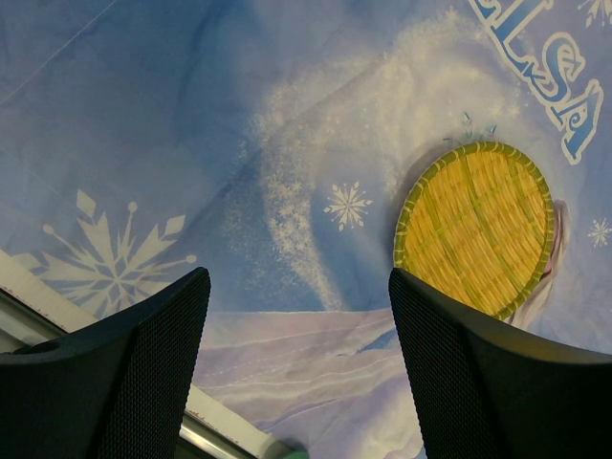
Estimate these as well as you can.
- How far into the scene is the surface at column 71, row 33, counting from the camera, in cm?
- ~23.7 cm
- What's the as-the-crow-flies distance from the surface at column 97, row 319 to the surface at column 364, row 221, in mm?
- ~220 mm
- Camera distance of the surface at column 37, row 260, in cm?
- ~25.0 cm
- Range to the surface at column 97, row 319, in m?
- ~0.267 m
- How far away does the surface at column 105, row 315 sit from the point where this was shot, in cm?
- ~26.9 cm
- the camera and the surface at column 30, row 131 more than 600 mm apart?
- no
